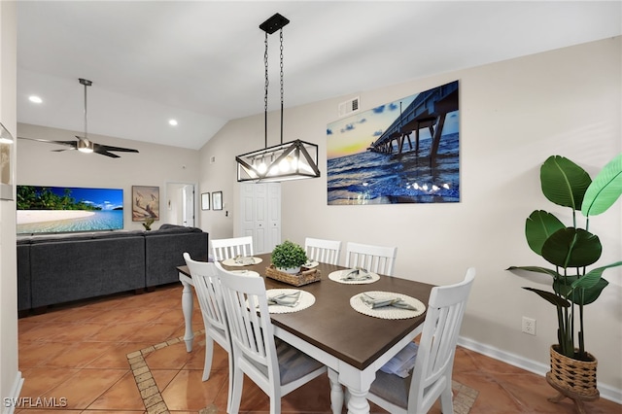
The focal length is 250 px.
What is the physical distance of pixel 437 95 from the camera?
2346 millimetres

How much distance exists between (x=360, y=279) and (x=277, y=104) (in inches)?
119

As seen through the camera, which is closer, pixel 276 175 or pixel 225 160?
pixel 276 175

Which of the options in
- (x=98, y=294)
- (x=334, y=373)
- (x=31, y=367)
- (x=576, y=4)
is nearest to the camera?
(x=334, y=373)

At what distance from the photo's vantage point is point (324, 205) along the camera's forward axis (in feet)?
11.1

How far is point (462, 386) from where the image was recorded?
1.77 metres

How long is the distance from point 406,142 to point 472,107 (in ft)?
1.99

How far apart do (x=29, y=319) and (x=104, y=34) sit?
10.2 feet

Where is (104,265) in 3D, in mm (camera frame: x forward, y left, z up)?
(3195, 2639, -751)

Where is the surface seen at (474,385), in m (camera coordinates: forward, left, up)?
(1.78, -1.17, -1.27)

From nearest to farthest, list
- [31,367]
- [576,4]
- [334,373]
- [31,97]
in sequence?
1. [334,373]
2. [576,4]
3. [31,367]
4. [31,97]

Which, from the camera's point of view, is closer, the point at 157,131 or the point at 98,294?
the point at 98,294

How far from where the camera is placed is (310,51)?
7.70 feet

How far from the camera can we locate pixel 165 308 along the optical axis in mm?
3072

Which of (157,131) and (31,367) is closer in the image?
(31,367)

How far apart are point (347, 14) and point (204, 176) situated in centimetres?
563

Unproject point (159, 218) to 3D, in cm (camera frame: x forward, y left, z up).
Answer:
(619, 374, -28)

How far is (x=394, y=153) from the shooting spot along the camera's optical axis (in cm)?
265

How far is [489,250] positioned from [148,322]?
345 cm

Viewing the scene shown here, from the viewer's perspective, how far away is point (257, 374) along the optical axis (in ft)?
4.28

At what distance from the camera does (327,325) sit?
3.77 ft

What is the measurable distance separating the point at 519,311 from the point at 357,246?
1350mm

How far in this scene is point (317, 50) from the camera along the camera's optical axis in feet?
7.61
